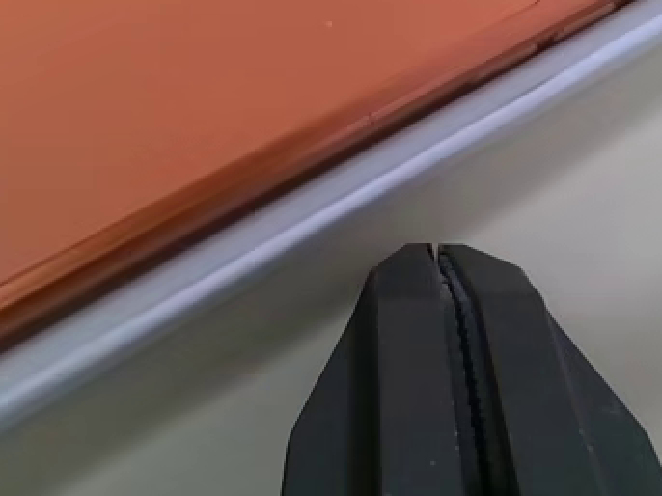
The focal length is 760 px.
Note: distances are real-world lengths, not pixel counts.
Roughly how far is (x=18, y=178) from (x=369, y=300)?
38mm

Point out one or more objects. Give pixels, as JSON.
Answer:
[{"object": "phone", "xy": [147, 8]}]

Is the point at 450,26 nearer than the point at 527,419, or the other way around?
the point at 527,419

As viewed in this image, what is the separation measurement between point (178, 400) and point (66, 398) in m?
0.012

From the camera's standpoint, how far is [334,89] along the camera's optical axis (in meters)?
0.085

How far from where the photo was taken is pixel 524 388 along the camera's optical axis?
0.215 ft

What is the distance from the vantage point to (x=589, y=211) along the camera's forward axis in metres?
0.105

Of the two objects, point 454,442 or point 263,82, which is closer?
point 454,442

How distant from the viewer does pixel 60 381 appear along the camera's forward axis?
80 mm

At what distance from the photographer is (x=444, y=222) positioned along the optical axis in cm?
9.8

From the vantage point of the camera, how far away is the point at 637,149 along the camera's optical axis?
0.107 meters

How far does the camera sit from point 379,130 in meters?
0.087

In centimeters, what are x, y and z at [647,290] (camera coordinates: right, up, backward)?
(4.5, -0.6, -10.6)

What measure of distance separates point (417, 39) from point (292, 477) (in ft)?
0.170

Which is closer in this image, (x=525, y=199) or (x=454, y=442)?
(x=454, y=442)

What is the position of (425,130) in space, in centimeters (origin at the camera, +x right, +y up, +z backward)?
(1.1, 1.4, -9.0)

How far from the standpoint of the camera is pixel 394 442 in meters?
0.061

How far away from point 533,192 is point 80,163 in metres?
0.058
